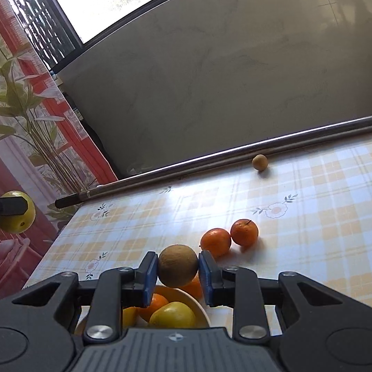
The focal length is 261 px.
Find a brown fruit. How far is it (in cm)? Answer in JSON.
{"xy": [178, 265], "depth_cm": 12.4}
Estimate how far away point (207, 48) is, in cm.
122.7
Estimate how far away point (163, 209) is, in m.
0.479
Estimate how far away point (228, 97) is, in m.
1.374
